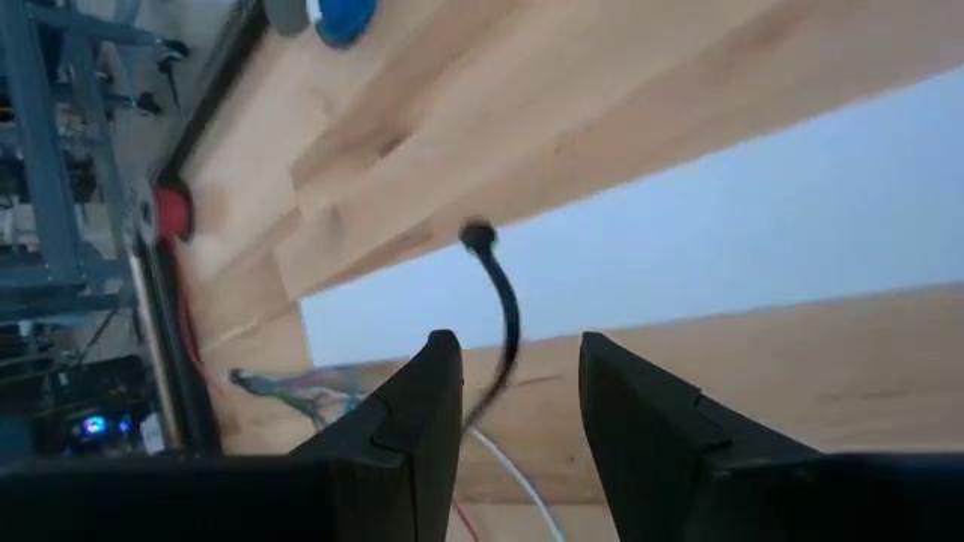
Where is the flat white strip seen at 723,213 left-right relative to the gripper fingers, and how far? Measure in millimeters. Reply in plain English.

Compared with the fingertips, the flat white strip seen at 723,213 sits off to the side by 70 millimeters to the right.

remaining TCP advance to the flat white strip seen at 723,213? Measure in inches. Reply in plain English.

The approach-axis offset between the TCP and the flat white strip seen at 723,213 is 2.4 inches.

